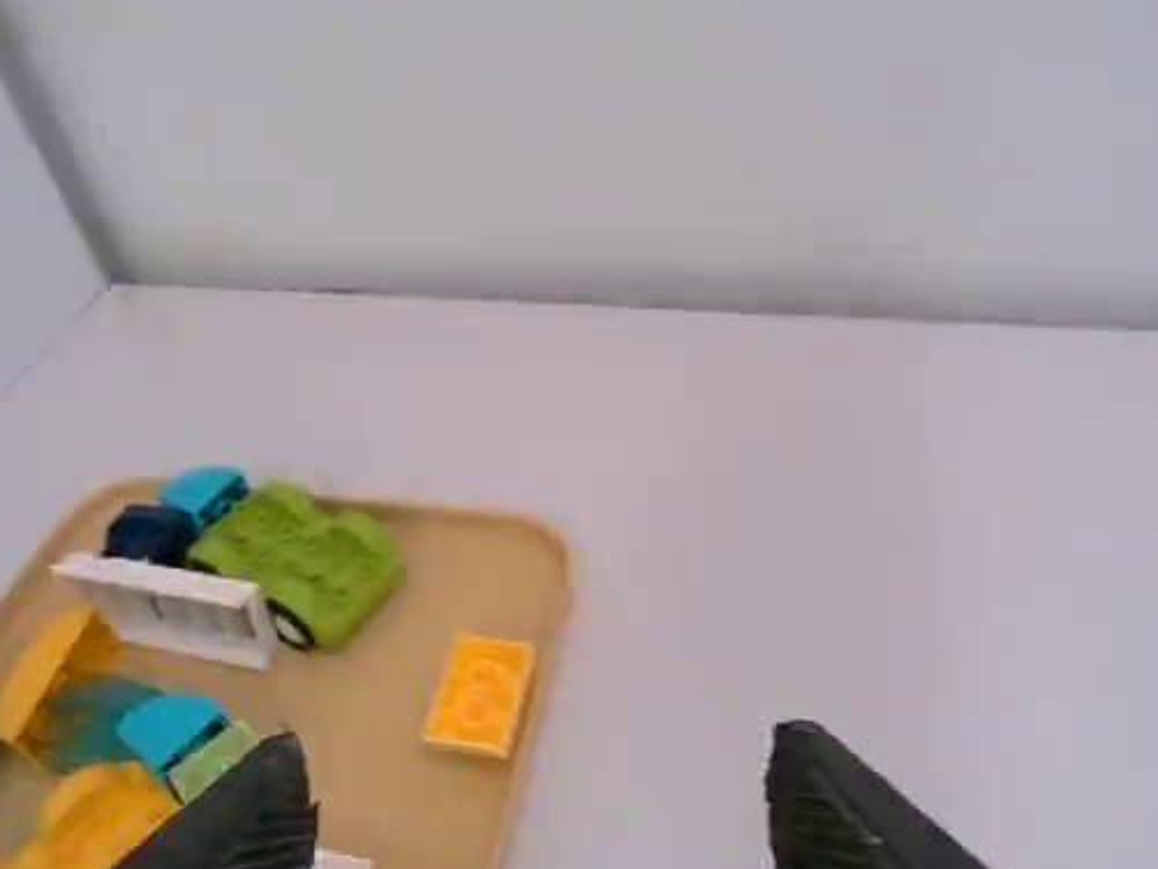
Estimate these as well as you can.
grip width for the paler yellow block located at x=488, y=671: 3 centimeters
